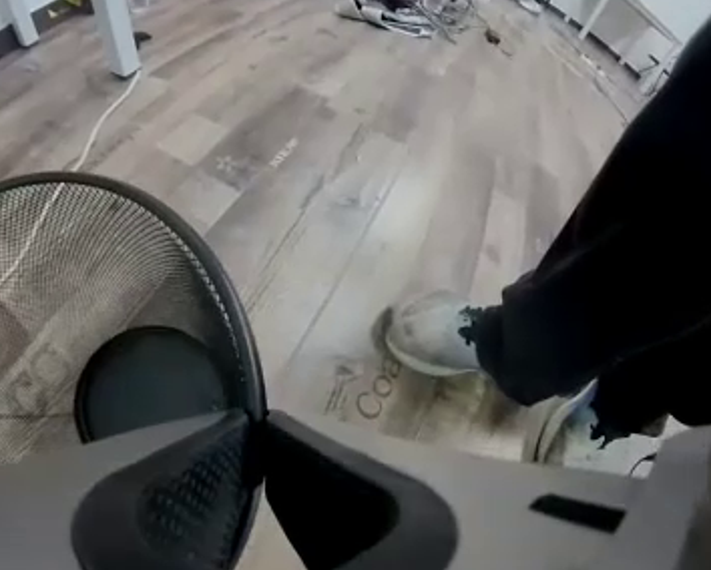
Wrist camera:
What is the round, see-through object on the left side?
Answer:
A wire mesh wastebasket
The plank floor located at <376, 157> or the spot at pixel <274, 167>, farther from camera?
Answer:
the plank floor located at <376, 157>
Where along the depth axis is the spot at pixel <254, 320>, counting from the camera? In meters, please. Roughly is fine.
Answer:
0.38 m
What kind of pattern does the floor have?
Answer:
Wood-grain planks with some printed lettering
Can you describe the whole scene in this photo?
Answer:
The view looks down past a gripper's dark fingertips at a wood-look floor, with a black mesh bin on the left. Someone in black trousers and pale shoes is standing on the right. White furniture legs, cables and some clutter are visible toward the back.
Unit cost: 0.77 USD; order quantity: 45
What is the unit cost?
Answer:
0.77 USD
